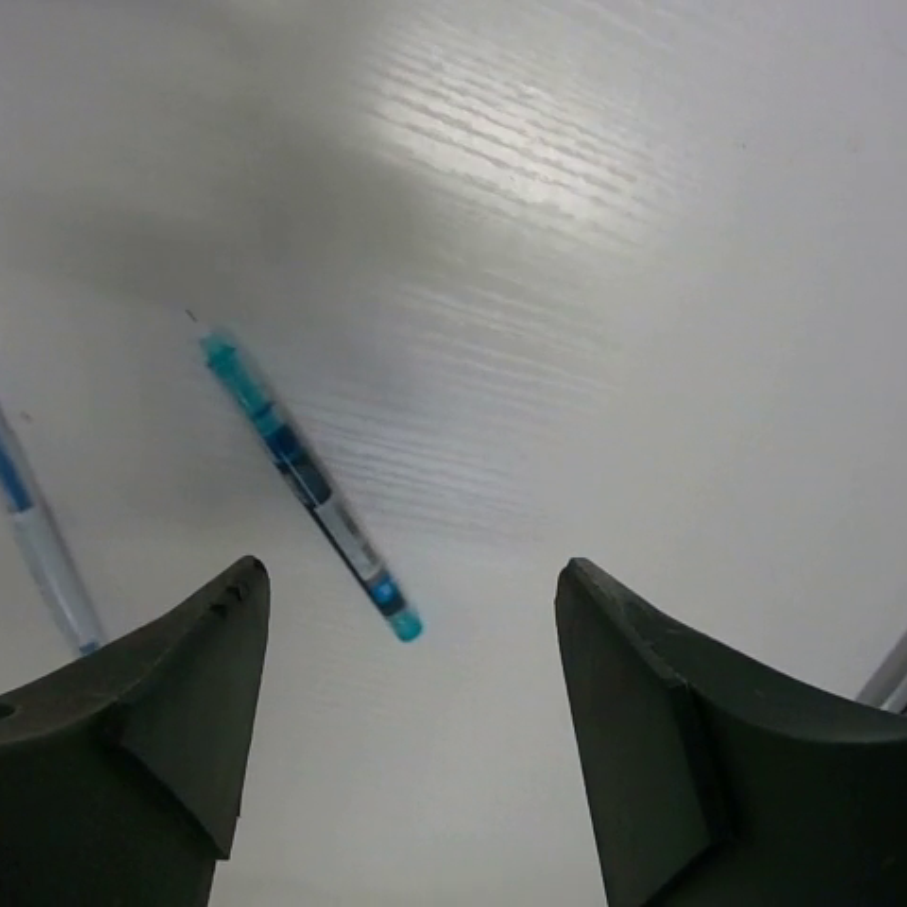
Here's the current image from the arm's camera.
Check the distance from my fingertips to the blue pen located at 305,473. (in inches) Close to 2.7 inches.
